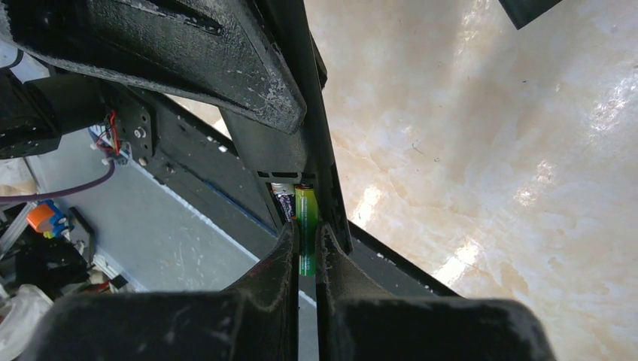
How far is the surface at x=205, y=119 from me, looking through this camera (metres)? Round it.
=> It's about 0.32 metres away.
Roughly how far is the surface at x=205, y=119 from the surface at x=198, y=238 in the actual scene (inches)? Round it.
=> approx 7 inches
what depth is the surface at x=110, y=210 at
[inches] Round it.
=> It's about 22 inches away.
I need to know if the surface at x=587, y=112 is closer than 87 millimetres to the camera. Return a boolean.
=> False
